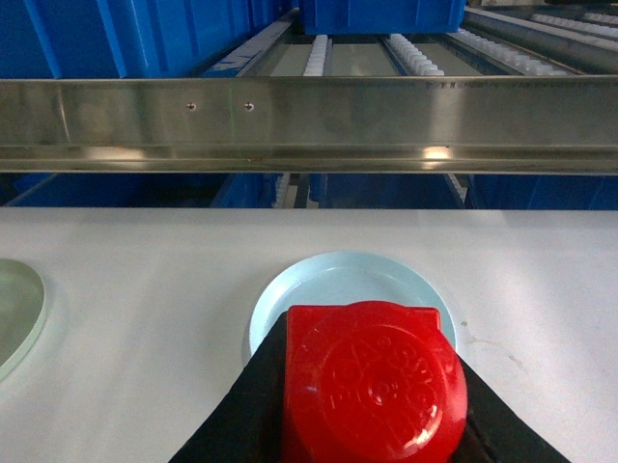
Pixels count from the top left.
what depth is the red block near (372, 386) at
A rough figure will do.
About 6cm

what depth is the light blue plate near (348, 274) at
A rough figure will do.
About 41cm

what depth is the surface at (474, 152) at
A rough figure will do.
About 40cm

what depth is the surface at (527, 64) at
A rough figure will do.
About 52cm

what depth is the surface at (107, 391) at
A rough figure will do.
About 33cm

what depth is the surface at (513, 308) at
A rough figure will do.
About 39cm

